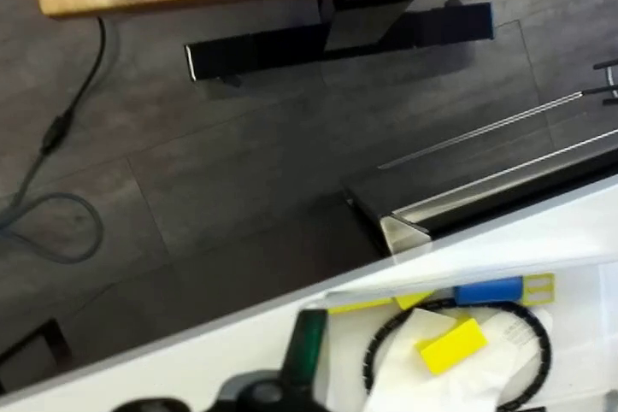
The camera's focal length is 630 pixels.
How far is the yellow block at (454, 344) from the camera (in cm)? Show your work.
Physical size ~ 6.2 cm
Edges: (423, 361), (481, 330)
Size in the image = sqrt((481 - 423)**2 + (361 - 330)**2) = 66 px
Distance = focal length * physical size / size in the image = 630 * 6.2 / 66 = 59.2 cm
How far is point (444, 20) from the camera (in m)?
1.295
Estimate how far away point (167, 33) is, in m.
1.345
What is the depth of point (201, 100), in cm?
138.0
